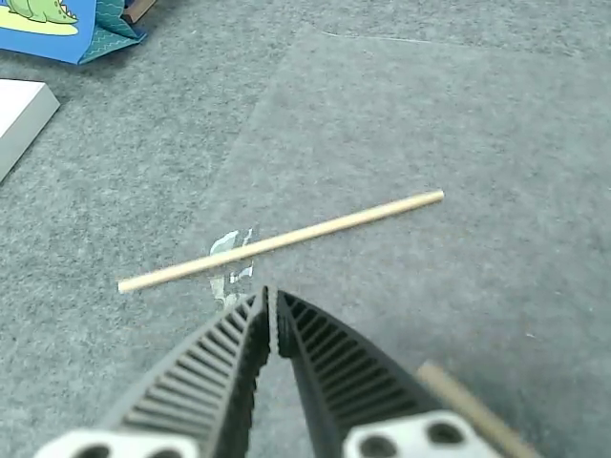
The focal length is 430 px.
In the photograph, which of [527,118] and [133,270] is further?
[527,118]

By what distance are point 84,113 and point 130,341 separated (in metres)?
0.196

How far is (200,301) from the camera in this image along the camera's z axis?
0.759 ft

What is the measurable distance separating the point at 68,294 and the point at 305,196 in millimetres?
146

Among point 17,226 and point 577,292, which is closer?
point 577,292

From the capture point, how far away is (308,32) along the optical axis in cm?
35.6

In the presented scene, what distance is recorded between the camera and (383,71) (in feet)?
1.054

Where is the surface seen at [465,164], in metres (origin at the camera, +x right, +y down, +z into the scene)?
(0.099, -0.040, 0.265)

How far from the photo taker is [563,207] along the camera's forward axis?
241 millimetres

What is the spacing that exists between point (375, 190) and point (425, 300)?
0.245ft

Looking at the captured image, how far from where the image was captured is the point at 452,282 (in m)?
0.223

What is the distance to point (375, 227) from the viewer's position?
24.6 cm

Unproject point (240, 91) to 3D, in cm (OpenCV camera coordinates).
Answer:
(-4.8, -10.4, 32.4)

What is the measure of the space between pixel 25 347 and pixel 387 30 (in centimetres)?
33.2

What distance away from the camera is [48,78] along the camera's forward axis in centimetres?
35.8

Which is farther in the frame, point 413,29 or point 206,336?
point 413,29

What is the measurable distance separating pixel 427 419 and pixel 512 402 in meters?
0.137

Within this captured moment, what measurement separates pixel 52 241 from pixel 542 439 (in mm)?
278

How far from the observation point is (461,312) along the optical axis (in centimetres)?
21.4

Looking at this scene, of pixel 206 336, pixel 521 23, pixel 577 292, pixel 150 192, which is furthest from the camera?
pixel 521 23

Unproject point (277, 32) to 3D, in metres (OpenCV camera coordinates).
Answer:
(-0.022, -0.164, 0.361)

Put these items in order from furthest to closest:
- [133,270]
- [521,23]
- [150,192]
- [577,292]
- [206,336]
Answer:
1. [521,23]
2. [150,192]
3. [133,270]
4. [577,292]
5. [206,336]

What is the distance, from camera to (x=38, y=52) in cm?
34.3
